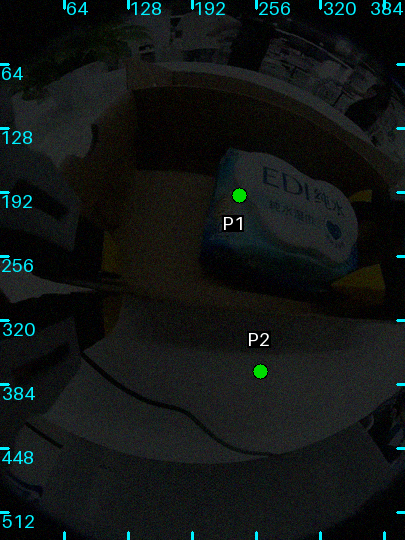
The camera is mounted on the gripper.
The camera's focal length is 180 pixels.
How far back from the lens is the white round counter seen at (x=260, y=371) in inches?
About 5.2 inches.

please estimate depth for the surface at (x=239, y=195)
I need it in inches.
About 3.7 inches.

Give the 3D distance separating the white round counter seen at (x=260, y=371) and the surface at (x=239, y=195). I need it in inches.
About 5.4 inches.

